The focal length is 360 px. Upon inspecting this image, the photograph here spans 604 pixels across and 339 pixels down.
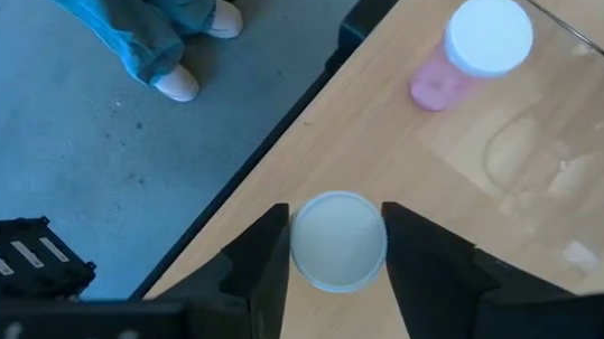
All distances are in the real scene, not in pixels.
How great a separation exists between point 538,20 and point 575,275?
0.121 metres

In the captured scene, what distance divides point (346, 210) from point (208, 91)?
1095mm

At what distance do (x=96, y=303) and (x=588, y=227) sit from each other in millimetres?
197

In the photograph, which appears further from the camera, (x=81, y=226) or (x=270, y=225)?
(x=81, y=226)

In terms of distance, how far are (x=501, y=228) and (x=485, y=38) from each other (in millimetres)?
94

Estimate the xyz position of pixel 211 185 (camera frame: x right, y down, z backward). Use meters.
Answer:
(-0.273, 0.046, -1.084)

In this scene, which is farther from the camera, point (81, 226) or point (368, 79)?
point (81, 226)

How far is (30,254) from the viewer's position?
0.433 meters

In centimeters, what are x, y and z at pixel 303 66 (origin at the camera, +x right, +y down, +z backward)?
(0.3, -31.9, -109.9)

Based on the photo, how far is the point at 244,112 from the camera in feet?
3.603

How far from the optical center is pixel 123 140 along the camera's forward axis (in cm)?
112.6

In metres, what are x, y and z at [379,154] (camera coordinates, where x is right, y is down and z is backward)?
(0.036, -0.007, -0.168)

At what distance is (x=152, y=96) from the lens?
113.3 centimetres

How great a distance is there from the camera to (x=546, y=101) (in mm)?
167

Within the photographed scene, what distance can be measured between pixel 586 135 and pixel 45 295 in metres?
0.503

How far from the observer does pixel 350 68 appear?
172 millimetres

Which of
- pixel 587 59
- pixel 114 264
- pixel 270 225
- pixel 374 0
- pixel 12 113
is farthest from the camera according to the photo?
pixel 12 113

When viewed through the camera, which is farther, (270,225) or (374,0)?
(374,0)

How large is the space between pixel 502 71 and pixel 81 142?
128.2cm

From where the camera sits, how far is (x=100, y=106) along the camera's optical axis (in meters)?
1.141

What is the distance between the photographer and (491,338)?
5.6 centimetres

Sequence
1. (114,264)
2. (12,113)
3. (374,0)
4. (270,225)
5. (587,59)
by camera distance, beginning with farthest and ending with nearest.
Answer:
1. (12,113)
2. (114,264)
3. (374,0)
4. (587,59)
5. (270,225)

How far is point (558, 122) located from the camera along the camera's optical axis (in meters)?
0.166
